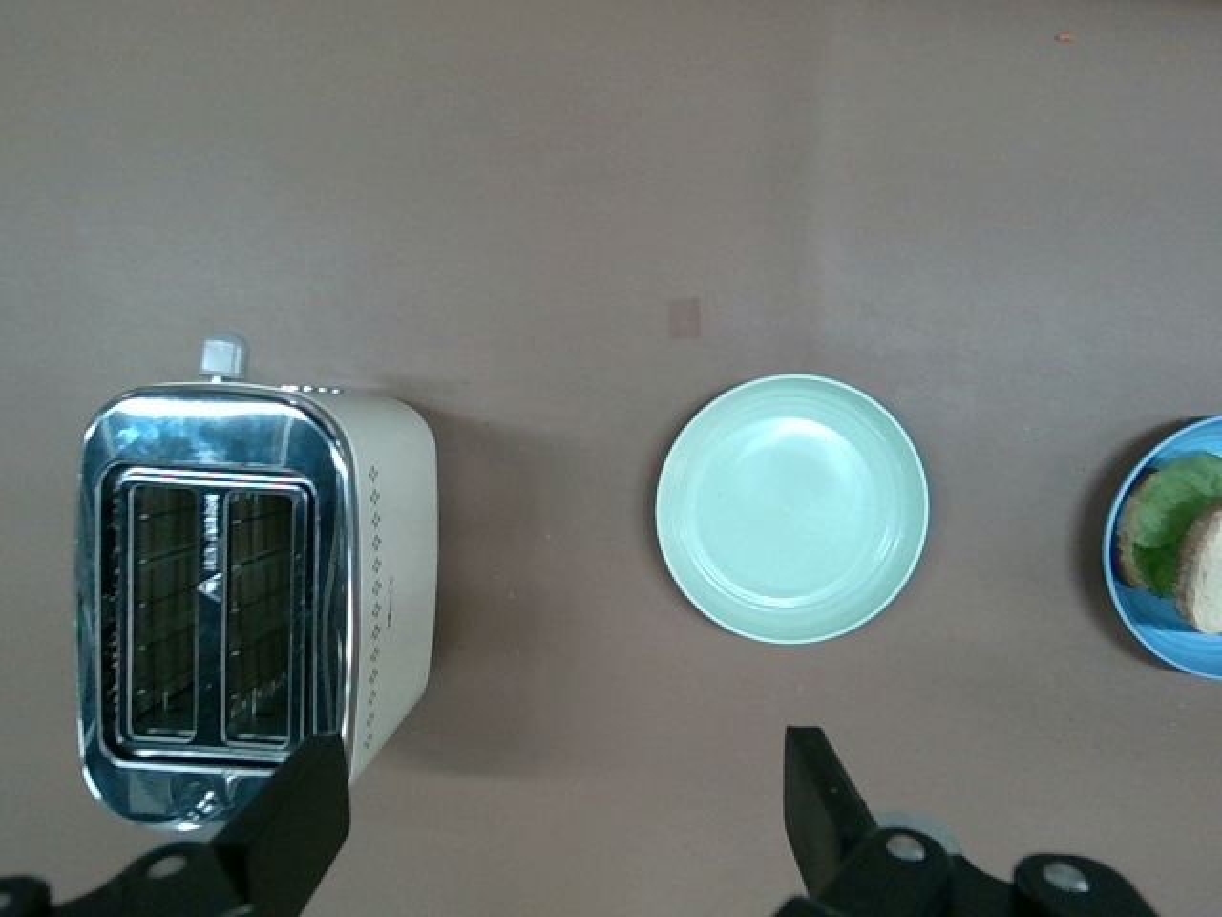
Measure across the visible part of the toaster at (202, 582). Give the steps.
True size ≈ 21.0 cm
Endpoints: (77, 582), (434, 582)
Size in pixels = 434 − 77 = 357 px
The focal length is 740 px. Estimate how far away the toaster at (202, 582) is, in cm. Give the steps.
Distance = focal length × true size / size in pixels = 740 × 21.0 / 357 = 43.5 cm
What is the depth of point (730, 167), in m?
0.55
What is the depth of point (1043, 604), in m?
0.56
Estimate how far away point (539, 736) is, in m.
0.58
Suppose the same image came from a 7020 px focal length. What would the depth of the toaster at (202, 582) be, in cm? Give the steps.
Distance = focal length × true size / size in pixels = 7020 × 21.0 / 357 = 412.9 cm
